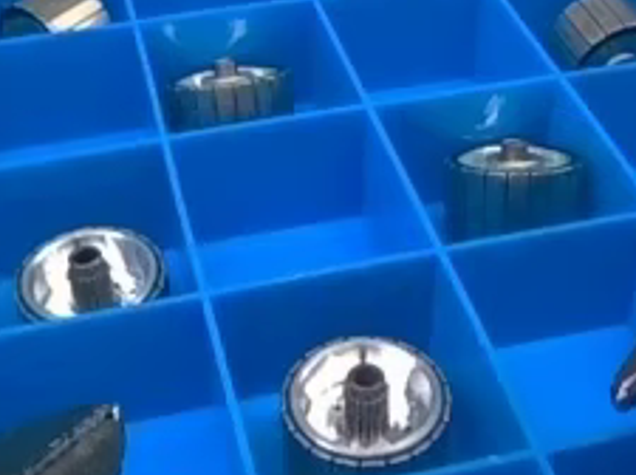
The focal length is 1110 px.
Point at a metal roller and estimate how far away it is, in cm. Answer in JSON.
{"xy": [515, 182], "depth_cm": 26.5}
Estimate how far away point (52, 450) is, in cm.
8.8
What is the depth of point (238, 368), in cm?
24.5
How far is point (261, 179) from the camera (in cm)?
28.2
